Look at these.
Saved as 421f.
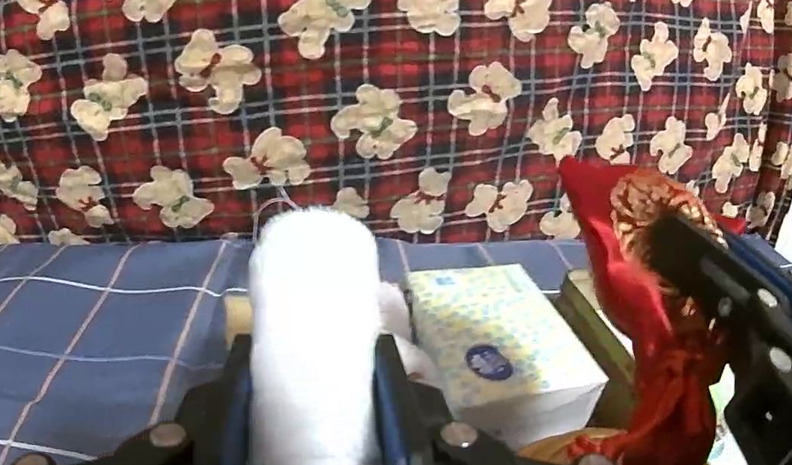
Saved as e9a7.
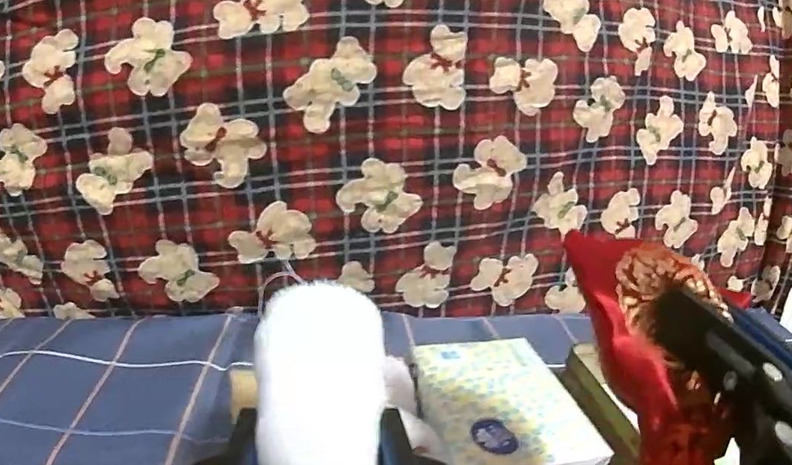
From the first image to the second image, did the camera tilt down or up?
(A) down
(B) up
(B)
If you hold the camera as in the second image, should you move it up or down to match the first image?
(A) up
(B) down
(B)
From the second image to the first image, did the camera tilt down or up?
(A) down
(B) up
(A)
